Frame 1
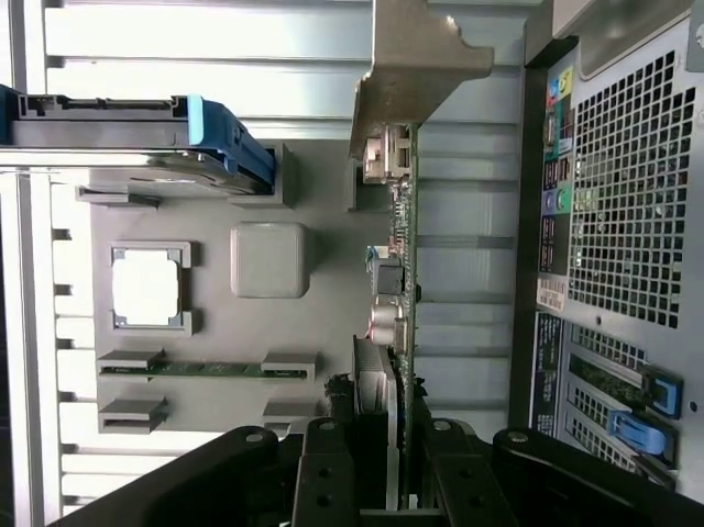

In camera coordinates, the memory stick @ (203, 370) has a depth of two hundred ninety millimetres.
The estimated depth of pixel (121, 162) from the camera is one hundred fifty-six millimetres.
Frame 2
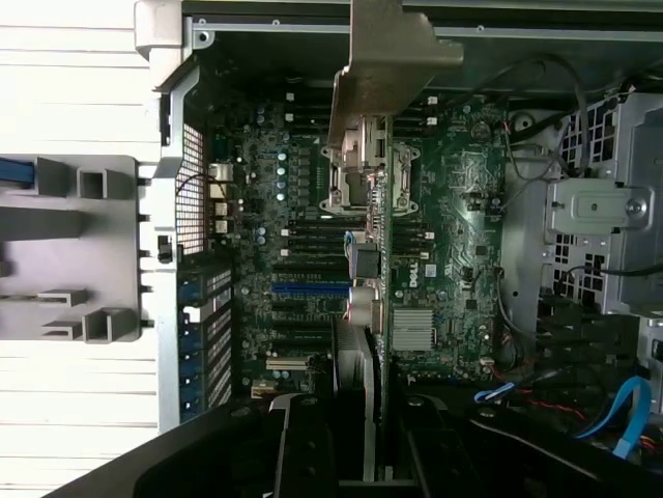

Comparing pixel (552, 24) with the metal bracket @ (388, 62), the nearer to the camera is the metal bracket @ (388, 62).
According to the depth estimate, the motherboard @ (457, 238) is four hundred thirty-three millimetres from the camera.
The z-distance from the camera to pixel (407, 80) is ninety-four millimetres.
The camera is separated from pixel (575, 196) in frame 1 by two hundred forty-seven millimetres.
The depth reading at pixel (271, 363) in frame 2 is four hundred thirty-four millimetres.
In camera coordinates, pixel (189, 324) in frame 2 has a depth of three hundred thirty millimetres.
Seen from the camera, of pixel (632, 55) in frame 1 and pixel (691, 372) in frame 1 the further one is pixel (632, 55) in frame 1.
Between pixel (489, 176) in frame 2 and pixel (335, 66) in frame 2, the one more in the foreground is pixel (335, 66) in frame 2.
